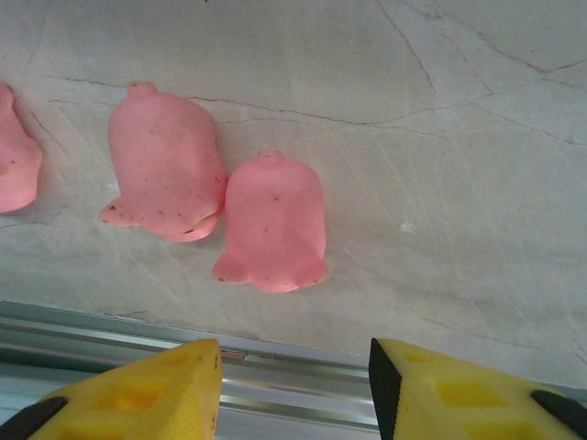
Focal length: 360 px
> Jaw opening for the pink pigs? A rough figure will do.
0.03 m
